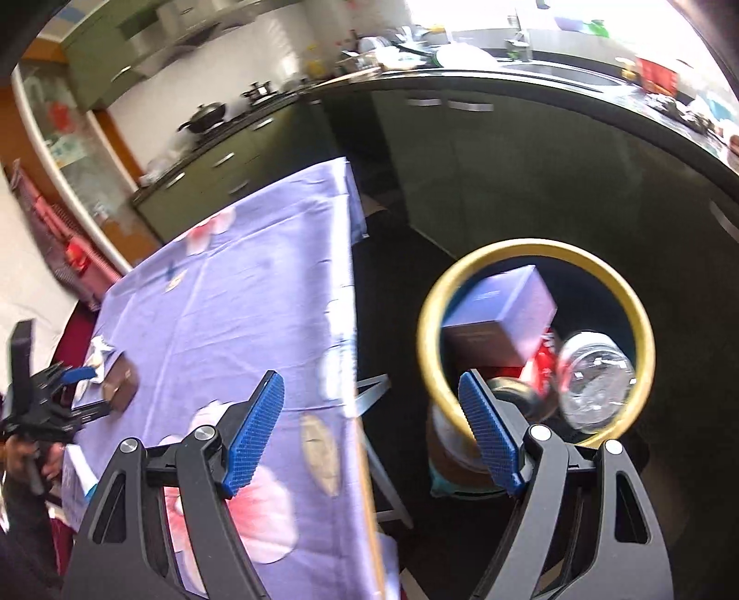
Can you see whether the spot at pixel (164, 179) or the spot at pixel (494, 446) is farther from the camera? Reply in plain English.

The spot at pixel (164, 179) sits farther back.

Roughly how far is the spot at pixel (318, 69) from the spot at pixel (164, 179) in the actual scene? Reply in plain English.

approx 1.35 m

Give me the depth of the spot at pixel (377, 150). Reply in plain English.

Around 1.09 m.

